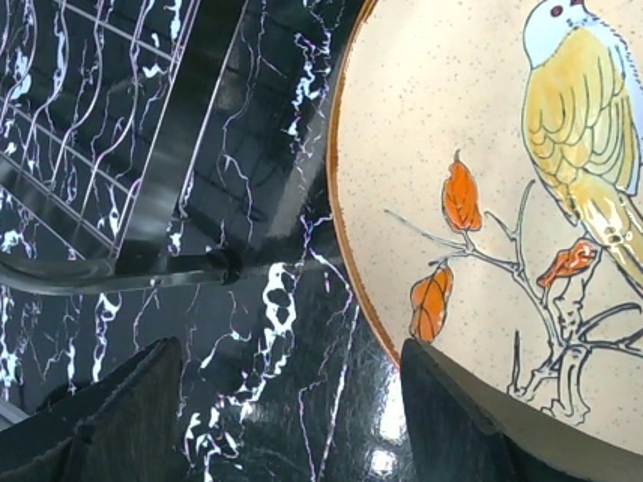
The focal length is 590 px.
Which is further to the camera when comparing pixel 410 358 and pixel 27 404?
pixel 27 404

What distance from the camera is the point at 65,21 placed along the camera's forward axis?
0.458 m

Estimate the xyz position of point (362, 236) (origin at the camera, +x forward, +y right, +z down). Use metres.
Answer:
(0.224, 0.015, -0.001)

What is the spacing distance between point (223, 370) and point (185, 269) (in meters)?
0.079

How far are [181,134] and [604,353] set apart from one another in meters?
0.219

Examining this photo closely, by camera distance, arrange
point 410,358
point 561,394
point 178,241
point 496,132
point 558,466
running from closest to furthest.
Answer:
point 558,466, point 410,358, point 561,394, point 496,132, point 178,241

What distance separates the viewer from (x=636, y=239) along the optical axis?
0.574 ft

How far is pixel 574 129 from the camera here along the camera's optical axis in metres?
0.187

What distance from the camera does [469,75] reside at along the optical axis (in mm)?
210

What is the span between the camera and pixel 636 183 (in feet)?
0.575

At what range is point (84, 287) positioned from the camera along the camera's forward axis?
282 millimetres

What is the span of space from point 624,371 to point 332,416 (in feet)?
0.629

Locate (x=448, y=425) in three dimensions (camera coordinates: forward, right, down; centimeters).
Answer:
(10.3, 2.2, 3.3)

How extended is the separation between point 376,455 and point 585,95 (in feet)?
0.713

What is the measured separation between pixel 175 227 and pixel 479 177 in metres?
0.246

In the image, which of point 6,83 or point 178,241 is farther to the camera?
point 6,83

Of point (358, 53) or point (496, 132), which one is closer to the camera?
point (496, 132)

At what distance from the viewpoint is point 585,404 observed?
17.8 cm

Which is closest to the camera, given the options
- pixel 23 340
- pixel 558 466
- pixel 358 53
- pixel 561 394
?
pixel 558 466

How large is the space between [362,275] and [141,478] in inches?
5.03

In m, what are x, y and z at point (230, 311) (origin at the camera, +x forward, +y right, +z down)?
(0.374, -0.058, 0.045)

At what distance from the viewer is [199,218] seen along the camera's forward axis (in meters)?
0.386

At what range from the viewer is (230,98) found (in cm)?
37.0
